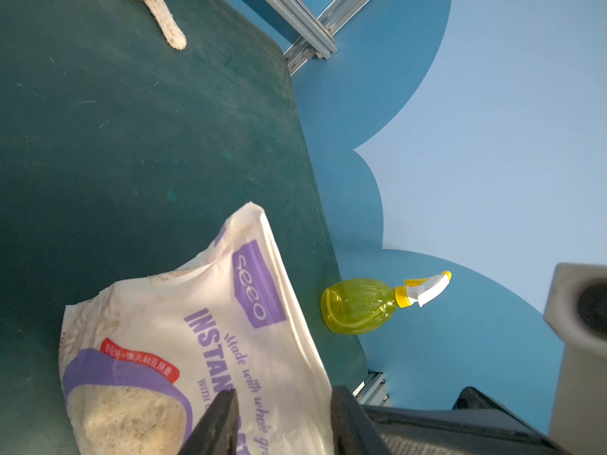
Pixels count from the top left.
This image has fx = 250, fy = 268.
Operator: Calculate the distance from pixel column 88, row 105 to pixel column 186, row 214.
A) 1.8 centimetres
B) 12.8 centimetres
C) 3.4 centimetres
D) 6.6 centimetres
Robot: B
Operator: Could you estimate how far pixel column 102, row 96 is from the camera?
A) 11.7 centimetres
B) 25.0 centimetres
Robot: B
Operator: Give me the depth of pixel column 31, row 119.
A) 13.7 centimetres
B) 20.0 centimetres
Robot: B
